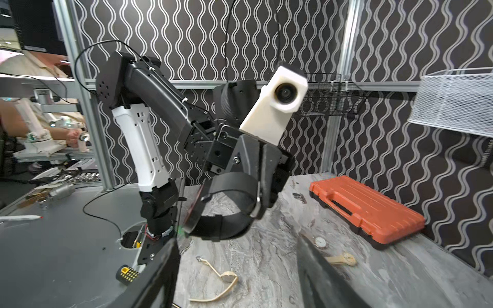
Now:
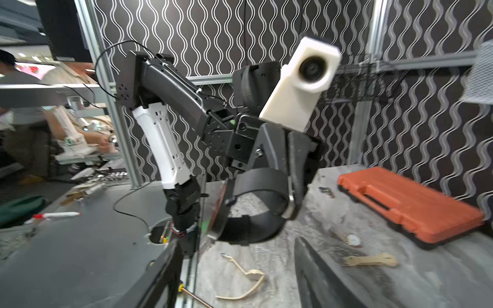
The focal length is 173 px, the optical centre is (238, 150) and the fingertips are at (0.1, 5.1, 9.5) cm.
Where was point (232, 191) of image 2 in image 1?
[208, 189]
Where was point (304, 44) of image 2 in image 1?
[279, 73]
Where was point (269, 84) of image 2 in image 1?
[247, 99]
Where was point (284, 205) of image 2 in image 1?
[252, 205]
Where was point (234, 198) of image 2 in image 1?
[209, 195]
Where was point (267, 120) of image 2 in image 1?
[246, 132]
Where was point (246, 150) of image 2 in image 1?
[224, 157]
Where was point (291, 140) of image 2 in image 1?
[264, 151]
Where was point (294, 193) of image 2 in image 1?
[261, 195]
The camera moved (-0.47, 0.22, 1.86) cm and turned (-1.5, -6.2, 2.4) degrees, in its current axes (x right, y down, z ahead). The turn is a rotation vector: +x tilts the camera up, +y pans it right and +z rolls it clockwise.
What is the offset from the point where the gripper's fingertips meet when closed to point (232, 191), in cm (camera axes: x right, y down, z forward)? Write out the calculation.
Same point in image 1: (208, 189)
Lens distortion: small
Corrected for the turn = (208, 189) rotated by (1.5, 6.2, -2.4) degrees = (229, 185)
Disparity in y = 185 - 191 = -6 px, too small to triangulate
Estimated depth: about 10.9 cm
Right of the camera: about -0.4 cm
Down from the camera: about 2.4 cm
From the fingertips = (right, down, depth) - fingertips = (-0.4, 2.4, 10.9) - (0.1, 5.1, 9.5) = (-0.5, -2.7, 1.4) cm
If I closed now, would that point be between the fingertips? no
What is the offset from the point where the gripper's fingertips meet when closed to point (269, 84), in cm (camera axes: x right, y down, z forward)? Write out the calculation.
Same point in image 1: (247, 99)
Lens distortion: small
Corrected for the turn = (247, 99) rotated by (1.5, 6.2, -2.4) degrees = (264, 93)
Disparity in y = 93 - 84 = 9 px, too small to triangulate
Estimated depth: about 23.6 cm
Right of the camera: about 4.3 cm
Down from the camera: about -8.5 cm
From the fingertips = (right, down, depth) - fingertips = (4.3, -8.5, 23.6) - (0.1, 5.1, 9.5) = (4.2, -13.6, 14.1) cm
If I closed now, would that point be between the fingertips? no
